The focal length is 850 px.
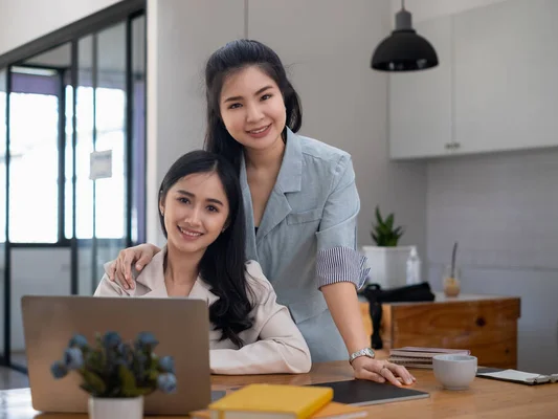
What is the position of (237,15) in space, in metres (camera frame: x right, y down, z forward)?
(-0.21, -0.99, 4.30)

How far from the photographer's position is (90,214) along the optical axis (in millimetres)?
5026

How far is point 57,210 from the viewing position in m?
5.65

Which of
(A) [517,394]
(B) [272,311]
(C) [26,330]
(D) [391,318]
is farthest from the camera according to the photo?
(D) [391,318]

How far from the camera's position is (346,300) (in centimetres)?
195

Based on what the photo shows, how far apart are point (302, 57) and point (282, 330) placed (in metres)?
2.93

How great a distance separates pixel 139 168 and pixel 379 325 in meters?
1.62

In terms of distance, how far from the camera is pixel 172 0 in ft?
13.5

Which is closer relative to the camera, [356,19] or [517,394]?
[517,394]

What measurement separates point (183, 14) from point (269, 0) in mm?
519

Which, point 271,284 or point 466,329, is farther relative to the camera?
point 466,329

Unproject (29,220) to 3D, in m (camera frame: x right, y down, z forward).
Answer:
(-1.81, 0.08, 6.16)

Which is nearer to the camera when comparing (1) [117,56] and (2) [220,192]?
(2) [220,192]

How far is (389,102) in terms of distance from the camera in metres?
4.93

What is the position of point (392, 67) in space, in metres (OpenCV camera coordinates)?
(0.54, -0.67, 4.02)

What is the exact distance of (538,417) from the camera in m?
1.38

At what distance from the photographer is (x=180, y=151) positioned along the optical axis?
4.15 meters

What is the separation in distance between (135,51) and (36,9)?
1.32 metres

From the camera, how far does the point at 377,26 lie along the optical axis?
489 centimetres

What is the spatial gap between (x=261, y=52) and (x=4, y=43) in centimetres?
451

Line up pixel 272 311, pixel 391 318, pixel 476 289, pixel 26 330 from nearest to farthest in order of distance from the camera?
pixel 26 330 → pixel 272 311 → pixel 391 318 → pixel 476 289

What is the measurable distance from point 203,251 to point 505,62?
2.74 metres

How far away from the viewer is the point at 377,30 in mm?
4893
